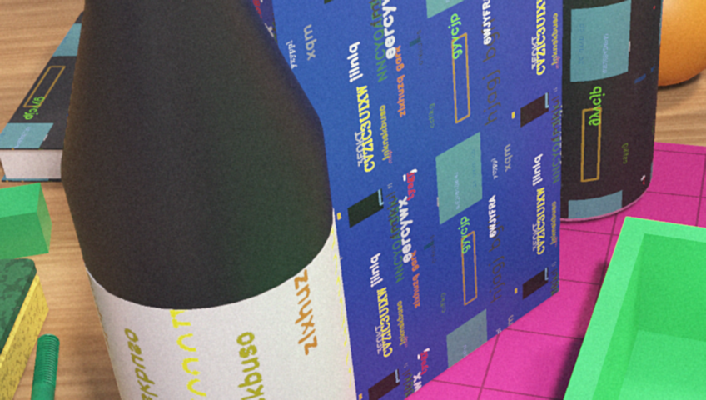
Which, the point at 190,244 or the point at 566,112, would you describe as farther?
the point at 566,112

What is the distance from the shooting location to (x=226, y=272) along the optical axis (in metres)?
0.26

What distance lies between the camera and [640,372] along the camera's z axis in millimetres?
398

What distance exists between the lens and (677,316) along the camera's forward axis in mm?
405

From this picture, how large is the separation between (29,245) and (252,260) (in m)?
0.24

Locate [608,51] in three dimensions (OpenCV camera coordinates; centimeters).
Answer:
(8.8, -5.1, 42.3)

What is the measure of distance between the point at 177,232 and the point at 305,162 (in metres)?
0.03

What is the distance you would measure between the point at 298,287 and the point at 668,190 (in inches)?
9.71

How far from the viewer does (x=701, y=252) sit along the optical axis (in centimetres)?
38.7

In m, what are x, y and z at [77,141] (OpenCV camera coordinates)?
(-0.059, -0.012, 0.261)

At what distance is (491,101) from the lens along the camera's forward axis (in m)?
0.37

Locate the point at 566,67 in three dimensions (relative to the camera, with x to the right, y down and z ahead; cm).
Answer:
(7.4, -4.6, 42.6)

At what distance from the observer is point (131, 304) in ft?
0.89

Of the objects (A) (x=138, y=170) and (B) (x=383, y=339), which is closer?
(A) (x=138, y=170)

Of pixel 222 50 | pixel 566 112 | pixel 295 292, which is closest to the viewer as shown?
pixel 222 50

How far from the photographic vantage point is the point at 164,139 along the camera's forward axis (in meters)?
0.25

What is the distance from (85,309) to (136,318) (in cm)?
18.7

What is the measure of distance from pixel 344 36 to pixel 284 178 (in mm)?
68

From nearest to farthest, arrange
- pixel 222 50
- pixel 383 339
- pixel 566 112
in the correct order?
1. pixel 222 50
2. pixel 383 339
3. pixel 566 112

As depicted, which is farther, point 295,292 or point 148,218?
point 295,292

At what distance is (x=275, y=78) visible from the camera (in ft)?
0.86

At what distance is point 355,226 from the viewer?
349 mm

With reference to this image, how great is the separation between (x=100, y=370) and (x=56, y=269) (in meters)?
0.07
